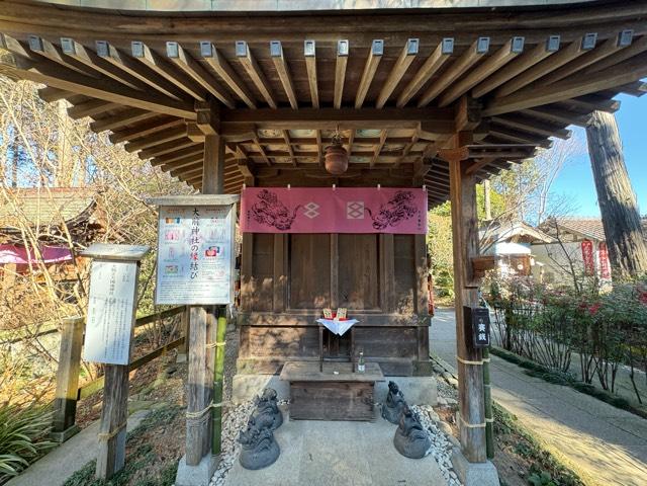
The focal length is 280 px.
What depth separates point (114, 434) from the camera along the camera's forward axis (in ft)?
8.02

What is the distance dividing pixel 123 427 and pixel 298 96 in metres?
3.44

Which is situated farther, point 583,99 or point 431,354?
point 431,354

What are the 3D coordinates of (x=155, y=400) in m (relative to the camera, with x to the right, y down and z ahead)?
(-2.34, 2.19, 3.85)

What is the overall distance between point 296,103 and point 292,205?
1615 millimetres

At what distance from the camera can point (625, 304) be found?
3957mm

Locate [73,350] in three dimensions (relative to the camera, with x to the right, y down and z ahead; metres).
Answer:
(-2.75, 1.18, 3.05)

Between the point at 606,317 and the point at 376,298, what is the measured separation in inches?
134

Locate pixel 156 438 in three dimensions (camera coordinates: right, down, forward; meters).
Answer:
(-1.79, 2.09, 2.96)

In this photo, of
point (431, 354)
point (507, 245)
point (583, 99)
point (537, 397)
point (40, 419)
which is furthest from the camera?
point (507, 245)

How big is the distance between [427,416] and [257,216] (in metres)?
3.40

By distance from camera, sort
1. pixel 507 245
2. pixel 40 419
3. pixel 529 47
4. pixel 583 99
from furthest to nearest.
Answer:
pixel 507 245, pixel 40 419, pixel 583 99, pixel 529 47

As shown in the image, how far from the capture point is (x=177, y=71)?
2137 mm

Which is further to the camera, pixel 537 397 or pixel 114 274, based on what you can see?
pixel 537 397

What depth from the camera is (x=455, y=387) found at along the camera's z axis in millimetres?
4348

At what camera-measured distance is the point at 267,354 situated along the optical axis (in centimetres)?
399

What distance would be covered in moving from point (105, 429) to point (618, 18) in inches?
190

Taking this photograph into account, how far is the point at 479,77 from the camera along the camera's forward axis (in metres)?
2.07

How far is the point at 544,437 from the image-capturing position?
3053mm

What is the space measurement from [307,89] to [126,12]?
1.29 m

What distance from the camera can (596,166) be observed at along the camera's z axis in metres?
6.27

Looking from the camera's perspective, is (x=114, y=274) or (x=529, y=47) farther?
(x=114, y=274)

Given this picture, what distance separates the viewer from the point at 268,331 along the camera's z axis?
4012mm
